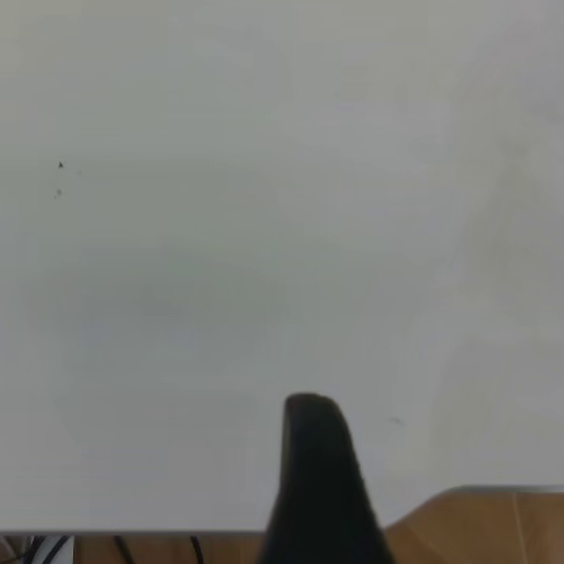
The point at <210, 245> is 0.0cm above the table.
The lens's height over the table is 46.6cm.
